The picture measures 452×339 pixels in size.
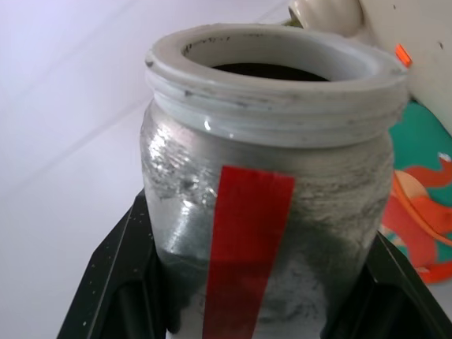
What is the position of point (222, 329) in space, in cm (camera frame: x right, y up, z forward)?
(-0.1, -3.2, 6.3)

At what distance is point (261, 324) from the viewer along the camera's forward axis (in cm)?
6.1

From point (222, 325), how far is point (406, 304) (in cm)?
3.5

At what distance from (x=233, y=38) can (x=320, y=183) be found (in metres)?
0.04

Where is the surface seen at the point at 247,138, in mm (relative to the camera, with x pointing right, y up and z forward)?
(4, 5, 52)

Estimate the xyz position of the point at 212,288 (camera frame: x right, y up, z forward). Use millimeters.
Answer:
(-3, -22, 59)

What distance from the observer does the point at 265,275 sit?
57 millimetres

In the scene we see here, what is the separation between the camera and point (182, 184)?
0.181ft

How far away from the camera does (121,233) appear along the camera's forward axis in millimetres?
66

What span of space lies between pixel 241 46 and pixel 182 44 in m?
0.01

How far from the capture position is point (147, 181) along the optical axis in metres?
0.06

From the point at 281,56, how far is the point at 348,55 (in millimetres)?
14

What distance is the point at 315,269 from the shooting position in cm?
5.7

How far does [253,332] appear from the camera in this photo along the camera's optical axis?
0.204 feet

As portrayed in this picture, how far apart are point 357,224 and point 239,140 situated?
0.088 feet

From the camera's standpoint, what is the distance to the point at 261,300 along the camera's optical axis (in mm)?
59

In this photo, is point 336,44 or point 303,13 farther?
point 303,13

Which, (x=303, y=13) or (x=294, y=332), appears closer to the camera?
(x=294, y=332)

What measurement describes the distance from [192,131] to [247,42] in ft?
0.09

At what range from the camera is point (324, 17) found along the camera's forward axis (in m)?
0.37
